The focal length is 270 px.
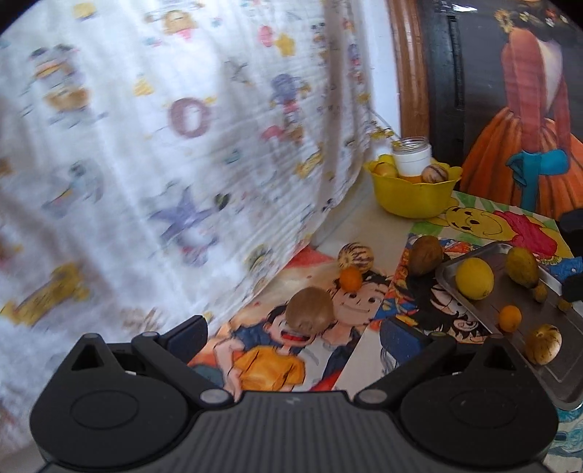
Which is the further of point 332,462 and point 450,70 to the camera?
point 450,70

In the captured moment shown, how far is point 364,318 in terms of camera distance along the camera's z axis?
32.4 cm

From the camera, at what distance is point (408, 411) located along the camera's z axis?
51 millimetres

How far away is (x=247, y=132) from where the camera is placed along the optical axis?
223mm

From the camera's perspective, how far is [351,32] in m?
0.381

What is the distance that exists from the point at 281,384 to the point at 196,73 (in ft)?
0.975

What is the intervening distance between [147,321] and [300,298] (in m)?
0.171

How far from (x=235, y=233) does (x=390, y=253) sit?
0.293 meters

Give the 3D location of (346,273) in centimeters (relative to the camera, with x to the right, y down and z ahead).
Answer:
(7.1, 2.9, 36.0)

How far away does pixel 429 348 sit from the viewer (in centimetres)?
8.1

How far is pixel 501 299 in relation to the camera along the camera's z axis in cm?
30.0

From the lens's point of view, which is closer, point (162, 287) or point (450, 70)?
point (162, 287)

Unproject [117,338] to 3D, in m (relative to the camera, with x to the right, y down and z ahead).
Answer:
(-0.134, 0.066, 0.167)

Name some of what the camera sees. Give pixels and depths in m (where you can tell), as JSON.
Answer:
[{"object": "round brown fruit", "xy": [310, 309], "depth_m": 0.295}, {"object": "metal tray", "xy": [568, 364]}, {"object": "lemon", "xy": [474, 278], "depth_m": 0.296}, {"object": "striped melon", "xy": [355, 257], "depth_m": 0.368}, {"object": "oval brown fruit", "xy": [426, 255], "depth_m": 0.355}]

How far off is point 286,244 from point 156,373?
262 mm

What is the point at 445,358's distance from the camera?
0.076 metres

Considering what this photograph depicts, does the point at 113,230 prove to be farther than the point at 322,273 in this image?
No

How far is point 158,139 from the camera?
0.533ft
